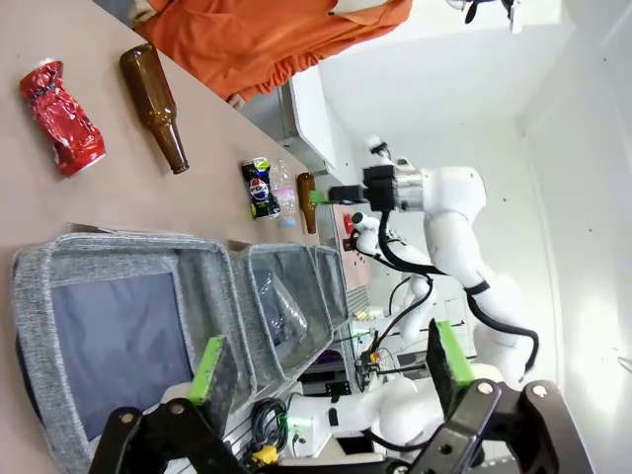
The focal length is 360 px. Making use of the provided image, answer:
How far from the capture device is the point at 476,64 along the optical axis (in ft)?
7.528

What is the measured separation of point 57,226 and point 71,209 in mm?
28

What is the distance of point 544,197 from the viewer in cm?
312.0

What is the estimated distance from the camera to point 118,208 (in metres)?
0.385

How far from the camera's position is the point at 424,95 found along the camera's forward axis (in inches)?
110.78

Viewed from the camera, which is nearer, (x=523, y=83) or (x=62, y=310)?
(x=62, y=310)

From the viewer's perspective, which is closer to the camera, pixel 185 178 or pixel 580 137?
pixel 185 178

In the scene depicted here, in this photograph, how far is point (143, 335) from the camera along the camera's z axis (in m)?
0.386

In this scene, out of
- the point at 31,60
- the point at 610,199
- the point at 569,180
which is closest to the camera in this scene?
the point at 31,60

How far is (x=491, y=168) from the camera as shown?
3.458 m

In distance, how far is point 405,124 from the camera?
3422 mm

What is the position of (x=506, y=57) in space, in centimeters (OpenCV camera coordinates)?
(141.7, -137.5, 215.6)

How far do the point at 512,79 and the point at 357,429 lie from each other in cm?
287.2

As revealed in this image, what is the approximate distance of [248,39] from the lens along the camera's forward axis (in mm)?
798

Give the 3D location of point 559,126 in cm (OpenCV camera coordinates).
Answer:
(207.1, -98.2, 244.1)

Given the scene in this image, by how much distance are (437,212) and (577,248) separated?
282.8cm

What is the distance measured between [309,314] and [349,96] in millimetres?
2449
